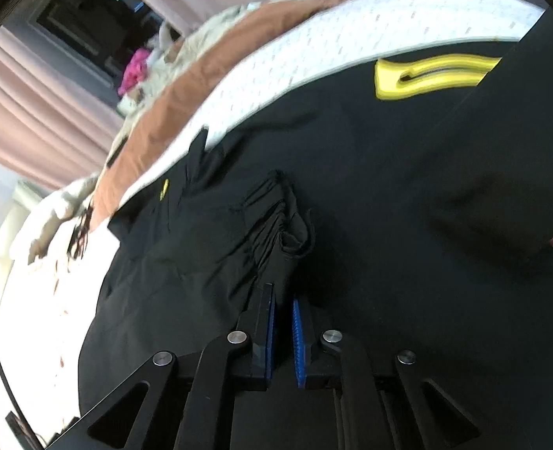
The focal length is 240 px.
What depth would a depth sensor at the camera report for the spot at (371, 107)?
Approximately 14.6 centimeters.
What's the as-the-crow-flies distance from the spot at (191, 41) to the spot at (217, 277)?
Approximately 91.3 centimeters.
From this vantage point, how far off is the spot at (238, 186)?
Approximately 19.6 centimeters.
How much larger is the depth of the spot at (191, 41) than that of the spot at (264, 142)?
Approximately 45.5 centimeters.
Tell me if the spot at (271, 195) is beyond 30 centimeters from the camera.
No.
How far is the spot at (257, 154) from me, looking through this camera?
Approximately 20.8 centimeters.
